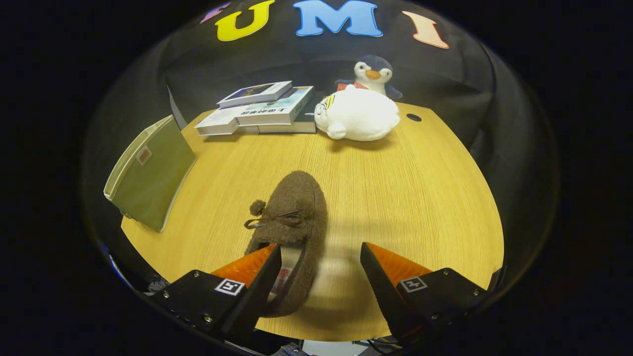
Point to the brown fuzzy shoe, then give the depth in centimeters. (296, 217), 18.4 centimetres
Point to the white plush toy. (358, 118)
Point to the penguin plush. (373, 74)
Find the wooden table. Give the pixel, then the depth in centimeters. (405, 198), 25.6 centimetres
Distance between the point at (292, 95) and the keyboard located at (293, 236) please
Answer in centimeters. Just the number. No keyboard in this image.
